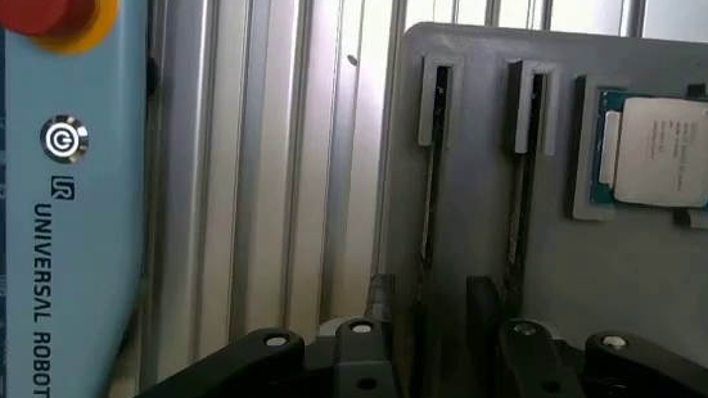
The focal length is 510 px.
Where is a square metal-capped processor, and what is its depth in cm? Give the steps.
Location: (667, 132)
Opposite edges: (660, 206), (672, 99)
Apparent span = sqrt((672 - 660)**2 + (206 - 99)**2) = 108 px
Real span ~ 4.3 cm
Distance from the camera = focal length * real span / apparent span = 510 * 4.3 / 108 = 20.3 cm
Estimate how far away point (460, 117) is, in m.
0.212
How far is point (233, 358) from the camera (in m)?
0.092
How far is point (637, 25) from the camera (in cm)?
21.6
